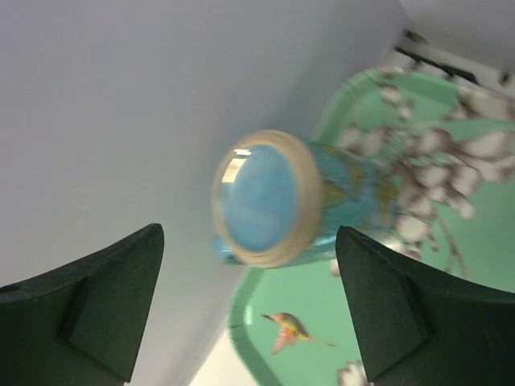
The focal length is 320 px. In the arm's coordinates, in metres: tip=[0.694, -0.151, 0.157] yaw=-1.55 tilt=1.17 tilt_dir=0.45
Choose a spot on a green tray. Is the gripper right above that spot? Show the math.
Green tray: at (438, 133)
Going straight down, the gripper lands at: (287, 231)
Error right in the image ≈ 0.048 m
Error up in the image ≈ 0.070 m
Image right, in the arm's axes = (cos(yaw), sin(yaw)) = (cos(-1.55), sin(-1.55)) = (0.021, -1.000)
Image up, in the arm's axes = (-sin(yaw), cos(yaw)) = (1.000, 0.021)
Move = error right × image right + error up × image up = 0.048 × (0.021, -1.000) + 0.070 × (1.000, 0.021) = (0.071, -0.047) m
Target = tip + move = (0.694, -0.151) + (0.071, -0.047) = (0.765, -0.198) m
Distance to move = √(0.071² + (-0.047)²) = 0.085 m
Lined up (within 0.02 m)? 0.085 ≥ 0.02, so no
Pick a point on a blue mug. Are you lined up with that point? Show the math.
Blue mug: at (285, 192)
Going straight down, the gripper lands at: (287, 231)
Error right in the image ≈ -0.001 m
Error up in the image ≈ 0.021 m
Image right, in the arm's axes = (cos(yaw), sin(yaw)) = (cos(-1.55), sin(-1.55)) = (0.021, -1.000)
Image up, in the arm's axes = (-sin(yaw), cos(yaw)) = (1.000, 0.021)
Move = error right × image right + error up × image up = -0.001 × (0.021, -1.000) + 0.021 × (1.000, 0.021) = (0.021, 0.001) m
Target = tip + move = (0.694, -0.151) + (0.021, 0.001) = (0.715, -0.150) m
Distance to move = √(0.021² + 0.001²) = 0.021 m
Lined up (within 0.02 m)? 0.021 ≥ 0.02, so no
